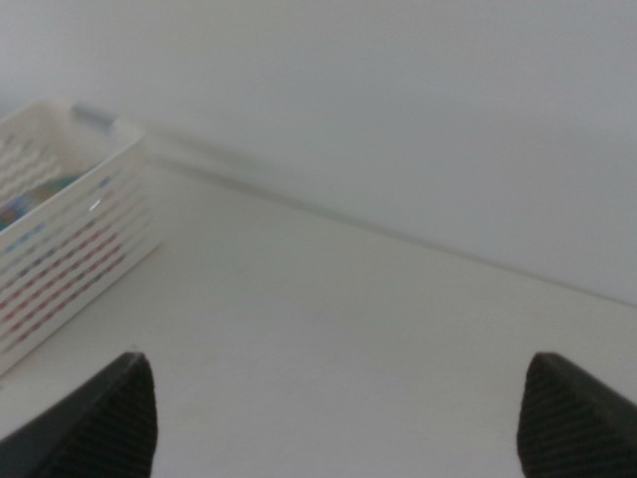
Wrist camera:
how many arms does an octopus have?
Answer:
eight arms
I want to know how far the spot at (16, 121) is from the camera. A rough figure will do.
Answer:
670 mm
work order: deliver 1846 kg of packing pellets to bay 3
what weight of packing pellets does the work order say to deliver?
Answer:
the work order says to deliver 1846 kg of packing pellets.
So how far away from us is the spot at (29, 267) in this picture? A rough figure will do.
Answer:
551 mm
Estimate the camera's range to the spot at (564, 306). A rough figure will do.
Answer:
584 mm
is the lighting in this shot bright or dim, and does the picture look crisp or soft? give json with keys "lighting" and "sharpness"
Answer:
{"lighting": "dim", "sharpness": "soft"}
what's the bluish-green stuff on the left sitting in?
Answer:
a white slotted basket
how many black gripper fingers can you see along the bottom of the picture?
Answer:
two
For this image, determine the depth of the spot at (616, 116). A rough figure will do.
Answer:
473 mm
